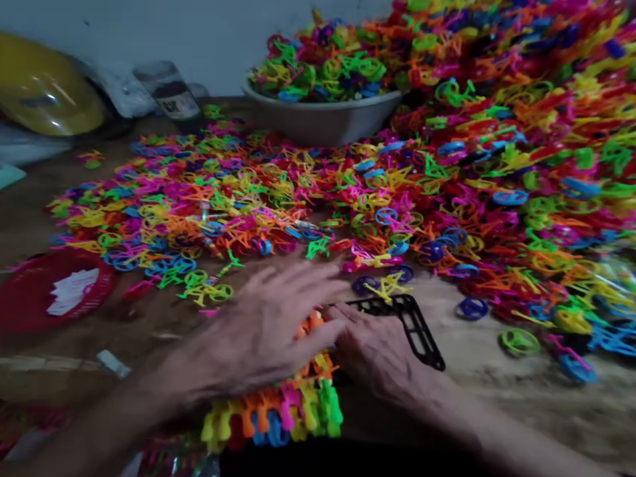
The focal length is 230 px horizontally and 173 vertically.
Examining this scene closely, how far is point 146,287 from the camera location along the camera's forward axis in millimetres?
339

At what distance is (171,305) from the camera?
32.5 cm

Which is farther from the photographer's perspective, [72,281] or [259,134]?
[259,134]

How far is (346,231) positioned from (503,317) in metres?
0.236

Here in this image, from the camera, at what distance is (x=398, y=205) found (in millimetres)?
320

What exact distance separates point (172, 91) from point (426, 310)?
0.721m

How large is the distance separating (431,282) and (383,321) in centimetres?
12.6

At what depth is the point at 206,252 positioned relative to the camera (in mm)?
361

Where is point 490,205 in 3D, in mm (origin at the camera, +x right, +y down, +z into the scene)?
(214, -56, 287)

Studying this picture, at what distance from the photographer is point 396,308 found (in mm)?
301

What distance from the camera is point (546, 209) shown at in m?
0.278

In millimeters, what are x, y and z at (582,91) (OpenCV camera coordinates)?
(297, -219, 249)

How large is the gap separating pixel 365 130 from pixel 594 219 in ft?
1.245

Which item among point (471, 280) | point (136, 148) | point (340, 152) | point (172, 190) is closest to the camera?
point (471, 280)

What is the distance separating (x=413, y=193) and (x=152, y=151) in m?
0.566

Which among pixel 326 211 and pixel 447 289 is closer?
pixel 447 289

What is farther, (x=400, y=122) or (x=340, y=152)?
(x=340, y=152)

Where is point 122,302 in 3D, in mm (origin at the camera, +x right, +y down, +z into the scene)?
(-282, 120, 338)

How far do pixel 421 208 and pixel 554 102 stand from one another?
206mm

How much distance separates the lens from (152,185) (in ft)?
1.320

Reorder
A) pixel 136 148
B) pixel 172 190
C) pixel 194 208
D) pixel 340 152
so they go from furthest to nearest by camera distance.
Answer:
1. pixel 136 148
2. pixel 340 152
3. pixel 172 190
4. pixel 194 208

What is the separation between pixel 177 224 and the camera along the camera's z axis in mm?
336

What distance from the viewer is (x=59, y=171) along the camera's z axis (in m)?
0.537
